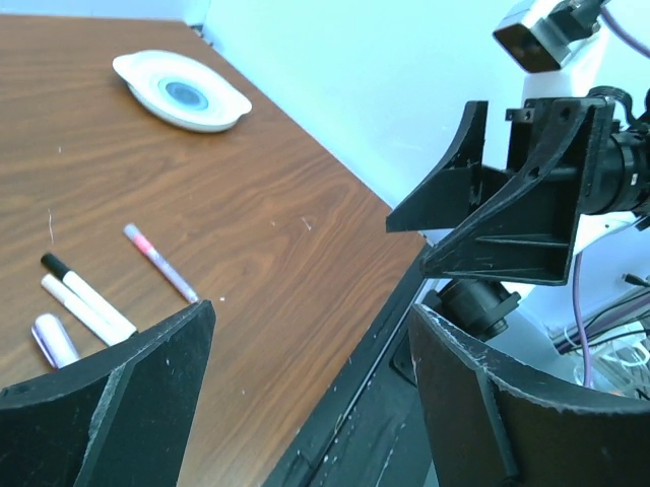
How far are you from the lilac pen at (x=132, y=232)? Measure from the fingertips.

That's about 0.370 m.

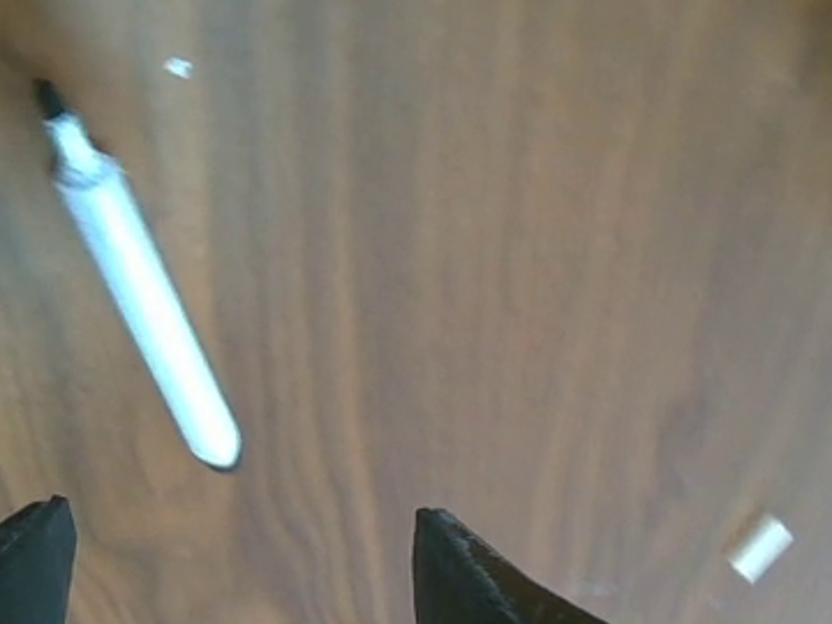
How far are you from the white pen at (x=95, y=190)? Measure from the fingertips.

That's about 0.076 m.

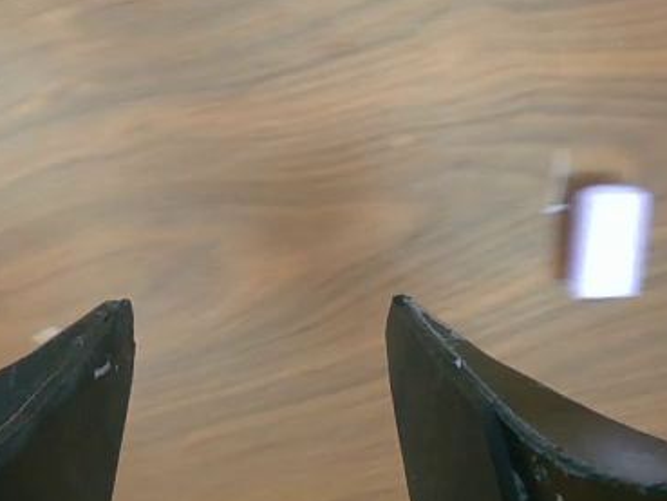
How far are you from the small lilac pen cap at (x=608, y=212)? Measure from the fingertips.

That's about 0.163 m.

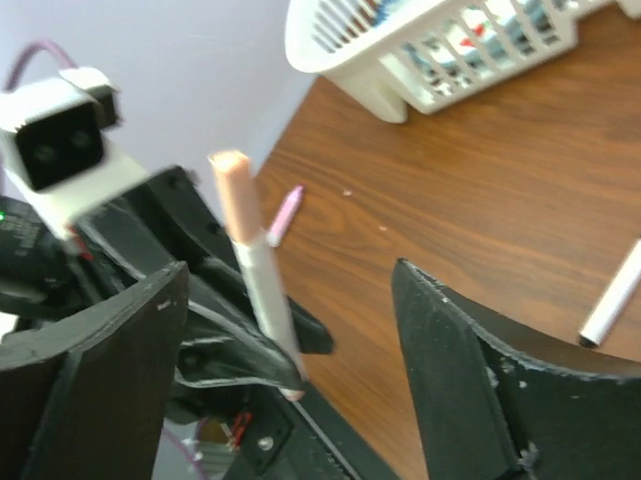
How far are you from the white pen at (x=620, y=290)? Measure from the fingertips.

That's about 0.312 m.

